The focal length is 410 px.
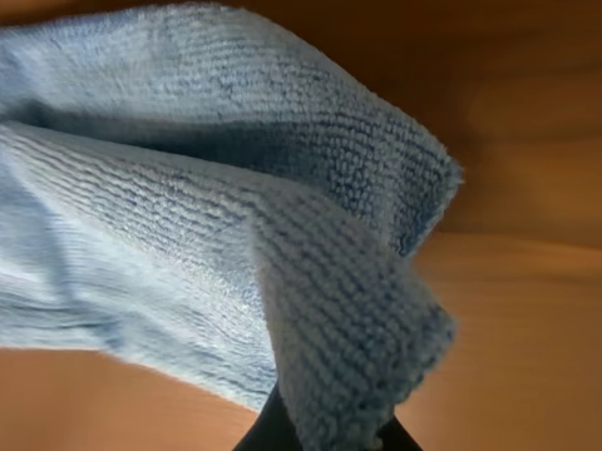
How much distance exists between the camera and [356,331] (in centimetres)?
7.5

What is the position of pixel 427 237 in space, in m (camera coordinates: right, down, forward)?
(0.041, 0.004, 0.131)

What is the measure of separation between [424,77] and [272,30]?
1.70 inches

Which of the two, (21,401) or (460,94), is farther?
(21,401)

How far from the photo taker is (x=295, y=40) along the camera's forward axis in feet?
0.361

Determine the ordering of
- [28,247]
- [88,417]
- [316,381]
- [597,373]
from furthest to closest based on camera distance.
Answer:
1. [88,417]
2. [28,247]
3. [597,373]
4. [316,381]

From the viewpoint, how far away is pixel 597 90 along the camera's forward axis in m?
0.101

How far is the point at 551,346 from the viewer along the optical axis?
136mm

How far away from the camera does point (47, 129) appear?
14.5 cm

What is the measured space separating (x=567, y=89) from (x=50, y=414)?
0.940 feet

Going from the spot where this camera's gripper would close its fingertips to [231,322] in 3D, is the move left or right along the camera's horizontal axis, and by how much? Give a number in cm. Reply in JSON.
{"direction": "left", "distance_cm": 2.9}

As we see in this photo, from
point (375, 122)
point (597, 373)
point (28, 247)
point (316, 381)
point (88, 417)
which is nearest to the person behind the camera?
point (316, 381)

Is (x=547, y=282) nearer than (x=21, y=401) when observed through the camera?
Yes

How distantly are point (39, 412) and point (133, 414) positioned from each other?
66 mm

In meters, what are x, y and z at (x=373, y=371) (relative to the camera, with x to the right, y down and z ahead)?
(0.013, 0.026, 0.071)

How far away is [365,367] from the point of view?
0.071 metres

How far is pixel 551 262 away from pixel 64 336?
0.200 meters

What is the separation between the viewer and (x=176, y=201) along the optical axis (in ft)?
0.380

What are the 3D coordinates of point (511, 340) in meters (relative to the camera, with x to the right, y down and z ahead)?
(0.074, 0.040, 0.139)

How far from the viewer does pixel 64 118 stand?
14.4cm

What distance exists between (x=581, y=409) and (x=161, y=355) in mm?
166

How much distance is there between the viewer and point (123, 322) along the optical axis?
176 mm

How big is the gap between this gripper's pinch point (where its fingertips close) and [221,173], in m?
0.057

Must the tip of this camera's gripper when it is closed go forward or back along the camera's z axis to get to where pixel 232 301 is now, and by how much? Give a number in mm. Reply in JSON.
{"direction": "forward", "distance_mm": 33}

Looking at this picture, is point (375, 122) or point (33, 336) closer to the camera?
point (375, 122)

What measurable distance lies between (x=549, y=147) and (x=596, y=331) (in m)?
0.067

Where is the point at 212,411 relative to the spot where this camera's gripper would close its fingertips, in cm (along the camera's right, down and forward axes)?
(-4.6, 5.5, 10.1)
